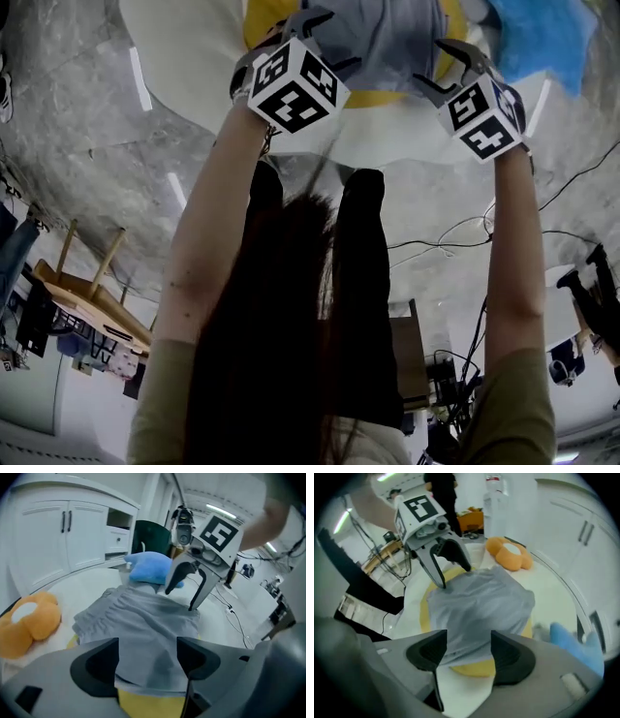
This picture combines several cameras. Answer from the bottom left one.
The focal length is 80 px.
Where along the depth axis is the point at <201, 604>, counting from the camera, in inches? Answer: 12.3
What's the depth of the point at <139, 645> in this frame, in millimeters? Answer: 127
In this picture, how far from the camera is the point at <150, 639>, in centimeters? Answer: 13.8
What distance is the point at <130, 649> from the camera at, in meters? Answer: 0.120
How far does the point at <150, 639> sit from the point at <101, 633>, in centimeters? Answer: 10.0
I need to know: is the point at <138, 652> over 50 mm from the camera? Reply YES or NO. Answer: YES
